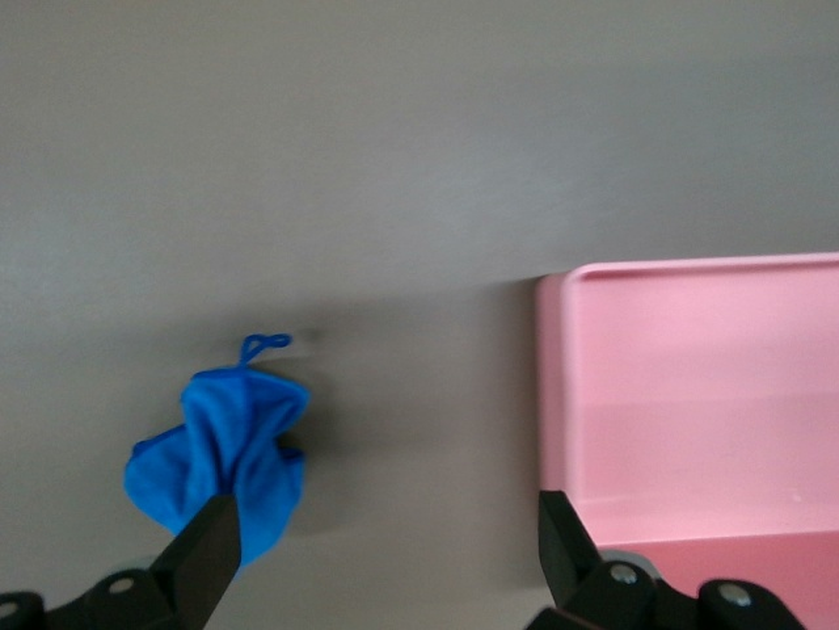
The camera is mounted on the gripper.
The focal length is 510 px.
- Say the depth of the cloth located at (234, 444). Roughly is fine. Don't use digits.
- Thirty-four centimetres.
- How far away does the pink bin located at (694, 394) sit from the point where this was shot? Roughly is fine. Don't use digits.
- Thirty-nine centimetres.
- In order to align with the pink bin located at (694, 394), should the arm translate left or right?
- Right.
